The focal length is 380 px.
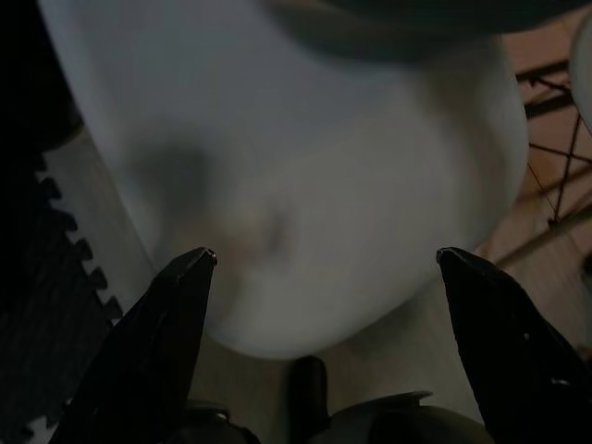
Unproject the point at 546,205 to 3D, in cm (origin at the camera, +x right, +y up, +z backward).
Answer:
(57.2, 3.4, -86.9)

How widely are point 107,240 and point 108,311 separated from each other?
105mm

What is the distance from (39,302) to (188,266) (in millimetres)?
560

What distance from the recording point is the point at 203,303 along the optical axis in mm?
105

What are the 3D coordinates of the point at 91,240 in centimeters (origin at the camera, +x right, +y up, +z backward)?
(-31.4, -3.0, -56.7)

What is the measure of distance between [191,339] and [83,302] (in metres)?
0.544

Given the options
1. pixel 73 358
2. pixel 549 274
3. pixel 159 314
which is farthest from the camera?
pixel 549 274

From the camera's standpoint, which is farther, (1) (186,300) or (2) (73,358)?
(2) (73,358)

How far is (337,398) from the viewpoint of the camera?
624 mm

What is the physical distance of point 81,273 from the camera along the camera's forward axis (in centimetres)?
55.3

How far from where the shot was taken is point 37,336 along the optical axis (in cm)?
51.8

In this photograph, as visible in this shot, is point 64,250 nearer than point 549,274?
Yes

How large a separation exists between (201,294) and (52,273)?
549mm

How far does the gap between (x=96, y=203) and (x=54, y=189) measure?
6.3 cm

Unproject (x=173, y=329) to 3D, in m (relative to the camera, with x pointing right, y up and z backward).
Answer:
(-0.026, -0.023, -0.079)

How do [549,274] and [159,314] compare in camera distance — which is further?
[549,274]

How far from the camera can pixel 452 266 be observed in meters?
0.105

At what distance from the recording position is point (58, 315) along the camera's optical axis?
53.1 centimetres

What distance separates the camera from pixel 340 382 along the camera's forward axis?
24.90 inches

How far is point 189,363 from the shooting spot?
89 millimetres

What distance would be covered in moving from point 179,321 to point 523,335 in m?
0.071

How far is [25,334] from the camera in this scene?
1.686ft

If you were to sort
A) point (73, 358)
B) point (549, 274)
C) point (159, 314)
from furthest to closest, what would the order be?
point (549, 274), point (73, 358), point (159, 314)
